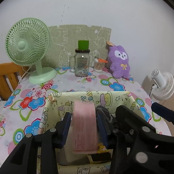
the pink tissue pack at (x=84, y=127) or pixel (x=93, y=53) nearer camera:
pink tissue pack at (x=84, y=127)
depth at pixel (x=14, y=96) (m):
0.280
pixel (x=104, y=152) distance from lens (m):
0.100
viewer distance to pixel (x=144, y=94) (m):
0.355
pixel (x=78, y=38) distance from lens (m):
0.440
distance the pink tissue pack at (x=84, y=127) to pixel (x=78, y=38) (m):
0.493
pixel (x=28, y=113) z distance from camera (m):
0.223
